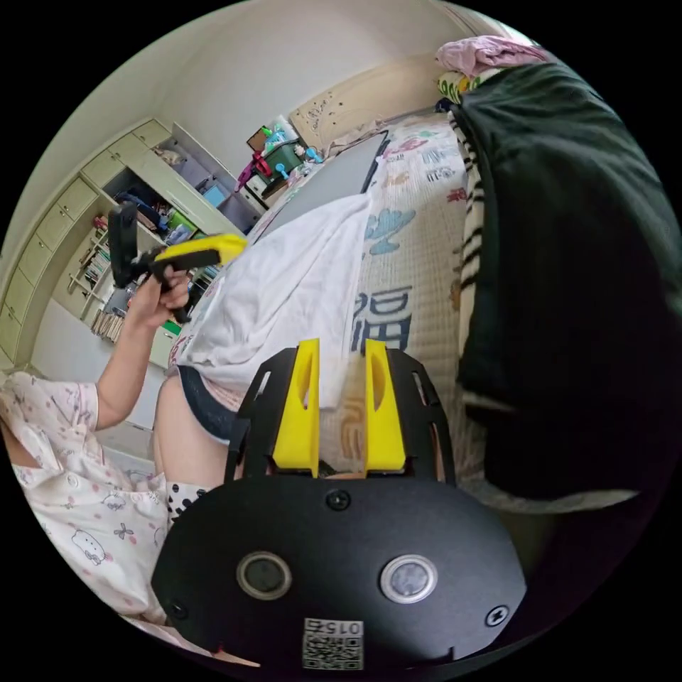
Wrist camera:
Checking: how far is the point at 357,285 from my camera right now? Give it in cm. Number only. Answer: 30.4
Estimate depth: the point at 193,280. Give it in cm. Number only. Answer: 236.2
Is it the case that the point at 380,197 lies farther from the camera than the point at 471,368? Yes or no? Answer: Yes
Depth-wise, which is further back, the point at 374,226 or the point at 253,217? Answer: point at 253,217
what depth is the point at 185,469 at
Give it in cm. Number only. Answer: 28.8
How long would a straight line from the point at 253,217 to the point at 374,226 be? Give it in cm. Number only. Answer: 413.4
